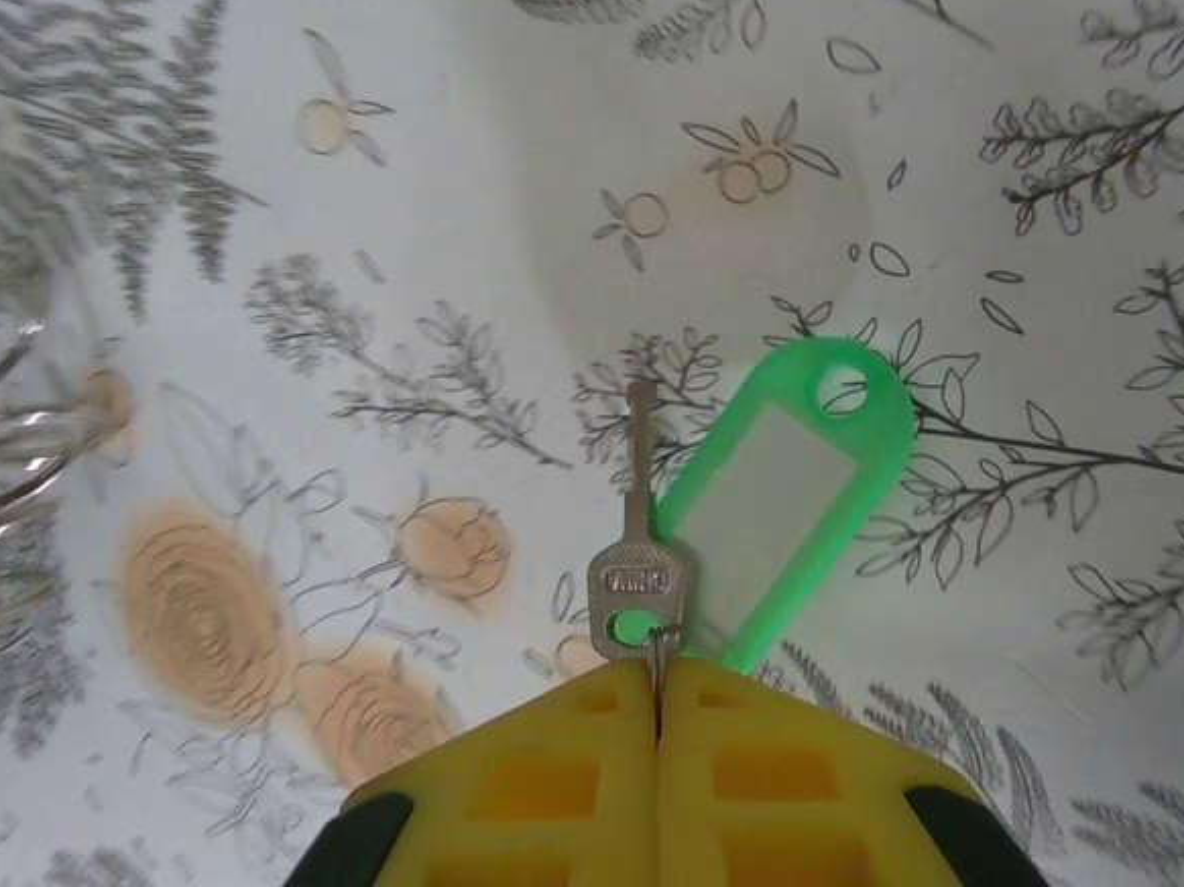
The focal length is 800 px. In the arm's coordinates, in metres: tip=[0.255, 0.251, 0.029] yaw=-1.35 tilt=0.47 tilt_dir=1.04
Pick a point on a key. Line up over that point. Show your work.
Key: at (639, 521)
Spot straight below the gripper: (684, 662)
Gap right in the image ≈ -0.005 m
Gap up in the image ≈ 0.018 m
Image right, in the arm's axes = (cos(yaw), sin(yaw)) = (cos(-1.35), sin(-1.35)) = (0.219, -0.976)
Image up, in the arm's axes = (-sin(yaw), cos(yaw)) = (0.976, 0.219)
Move = gap right · image right + gap up · image up = -0.005 · (0.219, -0.976) + 0.018 · (0.976, 0.219) = (0.016, 0.009) m
Target = tip + move = (0.255, 0.251) + (0.016, 0.009) = (0.271, 0.260) m
Length of the move = √(0.016² + 0.009²) = 0.018 m
Already lined up (within 0.02 m)? 0.018 < 0.02, so yes
